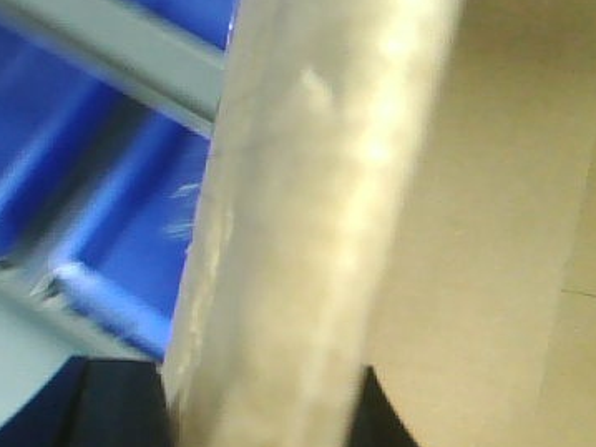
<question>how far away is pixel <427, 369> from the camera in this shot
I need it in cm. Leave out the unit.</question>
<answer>31.5</answer>
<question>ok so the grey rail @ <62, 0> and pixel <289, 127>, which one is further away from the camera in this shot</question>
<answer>grey rail @ <62, 0></answer>
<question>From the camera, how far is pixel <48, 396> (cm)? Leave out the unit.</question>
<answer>9.8</answer>
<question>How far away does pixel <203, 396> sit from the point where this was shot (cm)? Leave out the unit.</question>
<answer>8.4</answer>
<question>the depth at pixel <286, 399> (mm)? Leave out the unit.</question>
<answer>74</answer>
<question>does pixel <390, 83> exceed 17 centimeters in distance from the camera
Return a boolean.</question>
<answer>False</answer>
